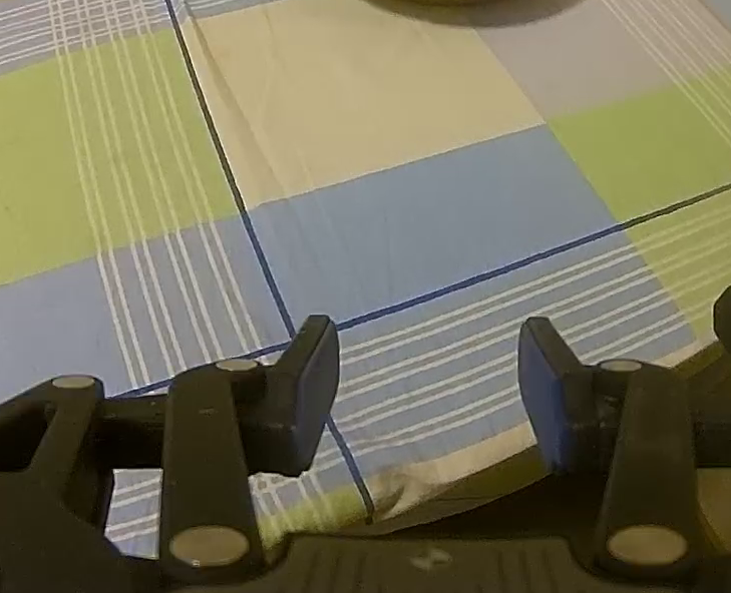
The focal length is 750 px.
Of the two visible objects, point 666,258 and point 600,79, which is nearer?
point 666,258

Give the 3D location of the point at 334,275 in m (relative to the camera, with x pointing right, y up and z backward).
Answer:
(-0.015, 0.010, -0.359)

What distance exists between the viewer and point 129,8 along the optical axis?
44.1cm

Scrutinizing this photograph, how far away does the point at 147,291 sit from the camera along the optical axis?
1.151ft

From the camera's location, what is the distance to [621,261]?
0.36 metres

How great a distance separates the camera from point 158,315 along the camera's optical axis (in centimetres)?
34.6

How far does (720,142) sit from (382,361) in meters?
0.24

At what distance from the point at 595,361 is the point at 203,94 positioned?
256 mm

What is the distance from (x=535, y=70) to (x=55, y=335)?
12.10 inches

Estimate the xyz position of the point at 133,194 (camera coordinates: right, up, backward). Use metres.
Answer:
(-0.121, 0.050, -0.375)

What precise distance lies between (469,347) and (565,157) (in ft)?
0.42

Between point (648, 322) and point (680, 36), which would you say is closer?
point (648, 322)

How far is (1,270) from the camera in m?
0.35

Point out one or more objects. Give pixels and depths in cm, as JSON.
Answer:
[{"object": "checked tablecloth", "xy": [46, 116], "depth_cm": 39.6}]

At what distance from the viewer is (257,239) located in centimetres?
36.7

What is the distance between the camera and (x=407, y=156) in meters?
0.39

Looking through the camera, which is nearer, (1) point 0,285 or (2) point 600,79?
(1) point 0,285

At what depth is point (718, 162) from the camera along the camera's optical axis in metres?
0.40
